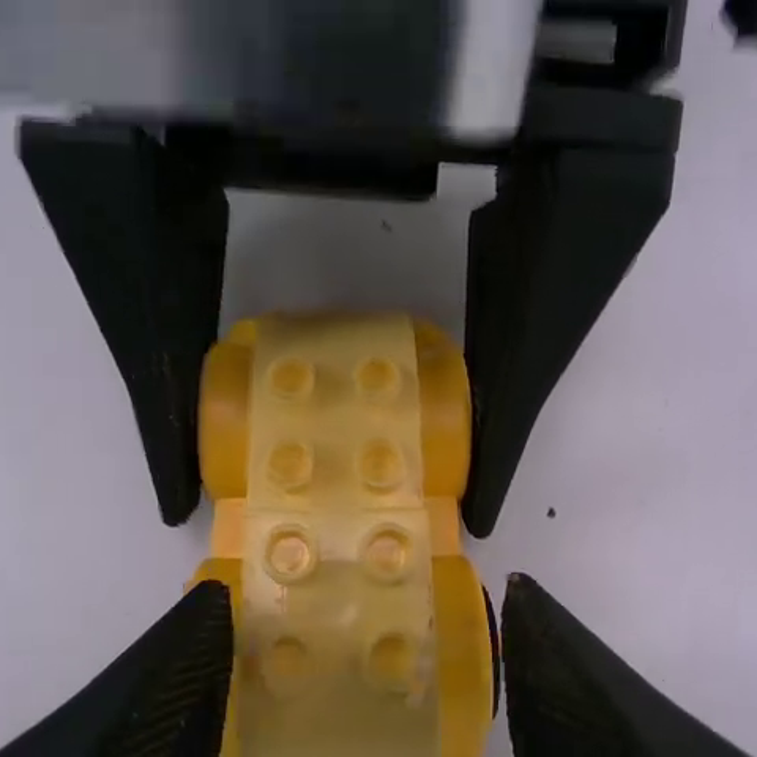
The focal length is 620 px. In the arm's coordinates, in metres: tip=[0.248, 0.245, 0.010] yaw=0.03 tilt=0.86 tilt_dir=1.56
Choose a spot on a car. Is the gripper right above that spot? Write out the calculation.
Car: pixel (336, 473)
Going straight down, the gripper lands at: (364, 614)
Gap right in the image ≈ -0.004 m
Gap up in the image ≈ 0.023 m
Image right, in the arm's axes = (cos(yaw), sin(yaw)) = (cos(0.03), sin(0.03)) = (1.000, 0.030)
Image up, in the arm's axes = (-sin(yaw), cos(yaw)) = (-0.030, 1.000)
Move = gap right × image right + gap up × image up = -0.004 × (1.000, 0.030) + 0.023 × (-0.030, 1.000) = (-0.005, 0.023) m
Goal = tip + move = (0.248, 0.245) + (-0.005, 0.023) = (0.243, 0.268) m
Length of the move = √((-0.005)² + 0.023²) = 0.024 m
Lined up (within 0.02 m)? 0.024 ≥ 0.02, so no
